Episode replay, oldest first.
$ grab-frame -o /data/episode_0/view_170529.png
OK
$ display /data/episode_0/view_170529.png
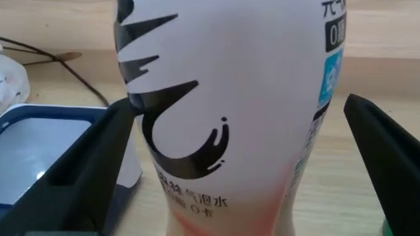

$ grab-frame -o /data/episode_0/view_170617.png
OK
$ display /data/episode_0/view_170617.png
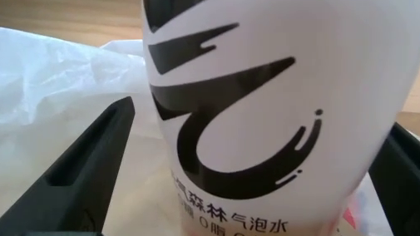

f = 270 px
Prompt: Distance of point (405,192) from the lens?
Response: 8.1 cm

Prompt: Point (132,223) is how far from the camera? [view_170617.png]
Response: 18.6 cm

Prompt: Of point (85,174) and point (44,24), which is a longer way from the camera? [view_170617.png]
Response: point (44,24)

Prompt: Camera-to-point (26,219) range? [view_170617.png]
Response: 6.8 cm

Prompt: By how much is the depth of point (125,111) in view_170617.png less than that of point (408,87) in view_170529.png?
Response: 22.8 cm

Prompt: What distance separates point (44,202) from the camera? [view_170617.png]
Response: 7.2 cm

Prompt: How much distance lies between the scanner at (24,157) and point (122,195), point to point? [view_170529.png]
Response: 7.1 cm

